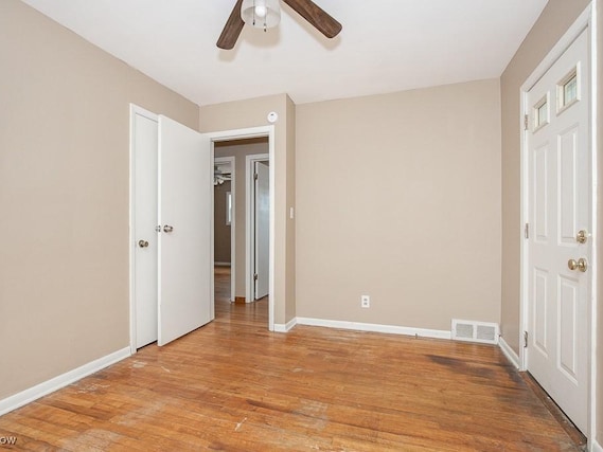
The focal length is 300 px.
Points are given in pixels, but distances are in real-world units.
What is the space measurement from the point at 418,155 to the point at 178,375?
2.83 meters

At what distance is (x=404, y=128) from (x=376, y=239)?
1143 mm

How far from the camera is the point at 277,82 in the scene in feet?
9.41

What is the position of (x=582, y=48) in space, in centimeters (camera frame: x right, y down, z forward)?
(140, -89, 154)

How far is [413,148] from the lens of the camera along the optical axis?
3020 mm

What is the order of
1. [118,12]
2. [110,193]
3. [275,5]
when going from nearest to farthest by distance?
[275,5], [118,12], [110,193]

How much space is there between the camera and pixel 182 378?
7.04 feet

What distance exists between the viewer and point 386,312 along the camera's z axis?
122 inches

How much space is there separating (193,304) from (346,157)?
2.22 m

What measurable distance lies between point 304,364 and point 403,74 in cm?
261

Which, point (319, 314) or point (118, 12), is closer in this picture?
point (118, 12)

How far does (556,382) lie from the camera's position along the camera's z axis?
180 centimetres

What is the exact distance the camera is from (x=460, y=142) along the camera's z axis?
2.89 m

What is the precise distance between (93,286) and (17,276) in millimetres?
503

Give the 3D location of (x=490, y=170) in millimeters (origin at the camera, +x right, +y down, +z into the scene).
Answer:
(1725, -504, 2811)

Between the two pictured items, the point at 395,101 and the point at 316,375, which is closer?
the point at 316,375

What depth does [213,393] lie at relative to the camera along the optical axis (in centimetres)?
195

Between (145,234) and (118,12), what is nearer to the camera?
(118,12)

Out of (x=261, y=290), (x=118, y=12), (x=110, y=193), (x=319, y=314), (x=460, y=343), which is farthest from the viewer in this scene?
(x=261, y=290)

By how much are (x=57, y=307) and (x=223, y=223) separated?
677cm

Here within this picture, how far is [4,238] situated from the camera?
5.64 feet

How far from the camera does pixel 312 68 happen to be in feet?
8.53

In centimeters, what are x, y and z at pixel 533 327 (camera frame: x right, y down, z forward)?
(160, 70, 213)
